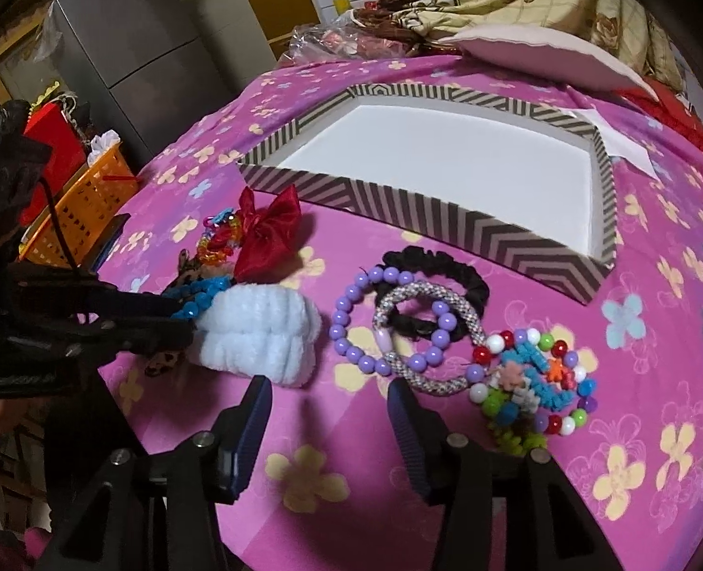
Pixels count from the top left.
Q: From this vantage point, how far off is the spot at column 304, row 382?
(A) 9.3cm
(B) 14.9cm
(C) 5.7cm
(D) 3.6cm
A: B
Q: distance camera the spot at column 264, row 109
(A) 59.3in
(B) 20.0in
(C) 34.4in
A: B
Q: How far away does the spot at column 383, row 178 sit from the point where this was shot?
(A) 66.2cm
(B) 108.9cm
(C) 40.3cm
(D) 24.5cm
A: D
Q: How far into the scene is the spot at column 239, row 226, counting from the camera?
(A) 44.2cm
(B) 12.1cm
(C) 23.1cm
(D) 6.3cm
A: C
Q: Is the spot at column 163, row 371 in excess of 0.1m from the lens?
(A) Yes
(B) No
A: A
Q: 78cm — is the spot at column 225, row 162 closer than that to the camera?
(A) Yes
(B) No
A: A
